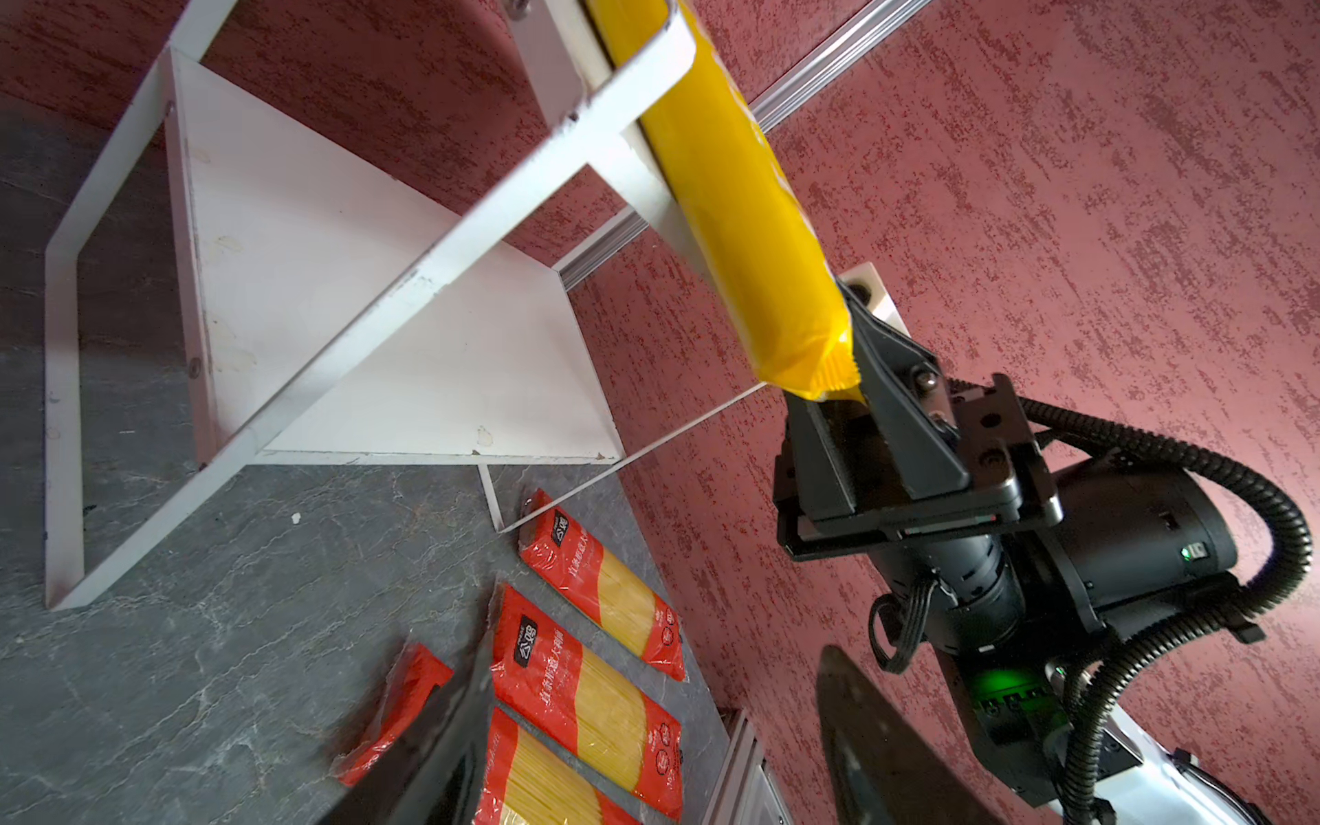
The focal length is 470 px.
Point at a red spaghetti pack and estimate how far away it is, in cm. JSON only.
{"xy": [566, 554], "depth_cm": 50.3}
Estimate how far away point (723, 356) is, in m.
0.727
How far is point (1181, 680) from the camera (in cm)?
52.7
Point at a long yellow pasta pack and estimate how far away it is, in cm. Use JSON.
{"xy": [722, 170], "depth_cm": 12.4}
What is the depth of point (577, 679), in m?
0.440
